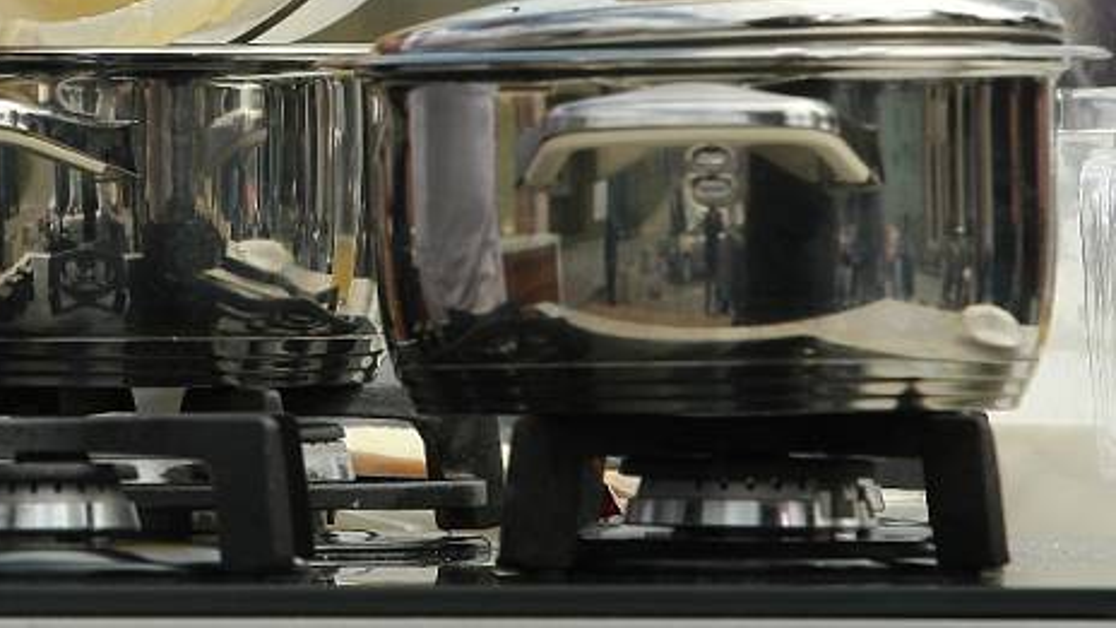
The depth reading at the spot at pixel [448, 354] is one hundred fifty-eight centimetres.
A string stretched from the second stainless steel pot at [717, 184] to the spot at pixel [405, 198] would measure twelve centimetres.
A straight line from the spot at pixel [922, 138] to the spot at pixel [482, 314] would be sixteen centimetres long.
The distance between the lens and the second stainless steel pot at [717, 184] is one hundred fifty-two centimetres.
